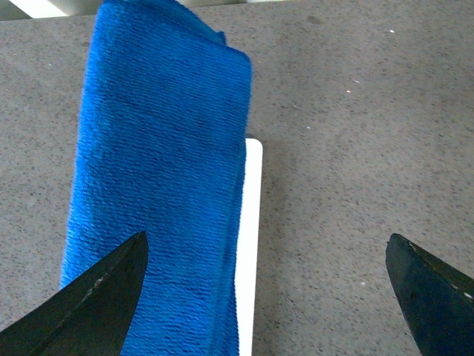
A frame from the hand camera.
Fingertips to the towel located at x=160, y=150, what's the distance?
1. 100 mm 2. 56 mm
1. 100 mm
